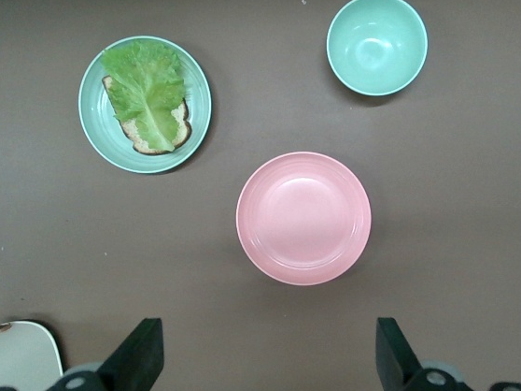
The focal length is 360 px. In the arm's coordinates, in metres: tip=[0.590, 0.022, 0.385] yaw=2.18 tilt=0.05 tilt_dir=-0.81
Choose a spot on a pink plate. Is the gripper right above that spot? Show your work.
Pink plate: pixel (303, 218)
Where the gripper would land: (299, 205)
Gap right in the picture ≈ 0.007 m
Gap up in the picture ≈ -0.020 m
Picture right, in the arm's axes = (cos(yaw), sin(yaw)) = (cos(2.18), sin(2.18)) = (-0.572, 0.820)
Picture up, in the arm's axes = (-sin(yaw), cos(yaw)) = (-0.820, -0.572)
Move = gap right × picture right + gap up × picture up = 0.007 × (-0.572, 0.820) + (-0.020) × (-0.820, -0.572) = (0.012, 0.017) m
New position = tip + move = (0.590, 0.022) + (0.012, 0.017) = (0.602, 0.039) m
Distance to move = √(0.012² + 0.017²) = 0.021 m
Lined up (within 0.02 m)? 0.021 ≥ 0.02, so no
